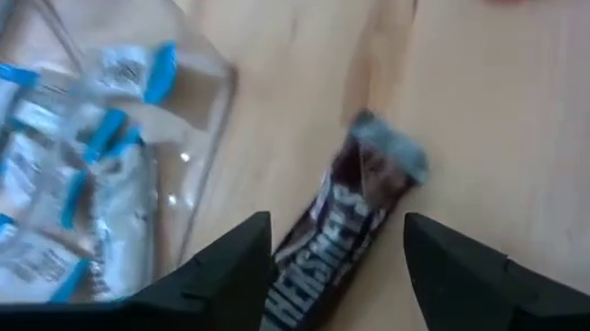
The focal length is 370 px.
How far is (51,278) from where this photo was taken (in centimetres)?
17.4

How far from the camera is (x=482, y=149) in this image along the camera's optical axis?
0.392 feet

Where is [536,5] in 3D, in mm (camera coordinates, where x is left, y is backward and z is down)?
(-85, -124, -56)

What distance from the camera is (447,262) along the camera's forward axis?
3.08 inches

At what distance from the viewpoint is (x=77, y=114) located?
206 mm

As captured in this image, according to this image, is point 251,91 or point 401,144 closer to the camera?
point 401,144

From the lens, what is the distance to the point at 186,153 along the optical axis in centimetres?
17.9

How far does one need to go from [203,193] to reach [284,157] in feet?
0.141

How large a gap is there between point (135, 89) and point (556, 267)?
0.183m

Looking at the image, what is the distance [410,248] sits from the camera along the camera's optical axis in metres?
0.099

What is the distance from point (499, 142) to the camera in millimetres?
118

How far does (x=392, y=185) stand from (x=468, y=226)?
0.027 metres

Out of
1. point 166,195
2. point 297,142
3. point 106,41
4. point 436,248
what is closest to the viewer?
point 436,248

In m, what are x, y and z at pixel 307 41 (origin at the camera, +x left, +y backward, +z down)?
(-0.006, -0.166, -0.057)

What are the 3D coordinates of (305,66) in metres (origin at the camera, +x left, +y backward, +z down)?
(-0.005, -0.162, -0.044)

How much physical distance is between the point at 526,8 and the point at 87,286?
21.9cm

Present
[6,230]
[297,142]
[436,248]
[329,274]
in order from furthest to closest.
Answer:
[6,230] → [297,142] → [329,274] → [436,248]

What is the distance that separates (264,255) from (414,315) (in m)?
0.057

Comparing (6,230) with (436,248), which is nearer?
(436,248)

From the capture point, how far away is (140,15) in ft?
0.758

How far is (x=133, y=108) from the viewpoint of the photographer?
0.193 metres

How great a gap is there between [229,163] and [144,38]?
0.113 meters
